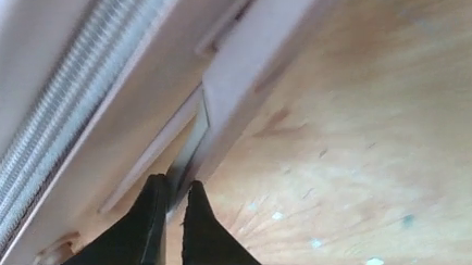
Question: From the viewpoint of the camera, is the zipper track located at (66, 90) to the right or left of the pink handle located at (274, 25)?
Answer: Left.

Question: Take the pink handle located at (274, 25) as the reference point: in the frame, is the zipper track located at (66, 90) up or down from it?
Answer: Down.

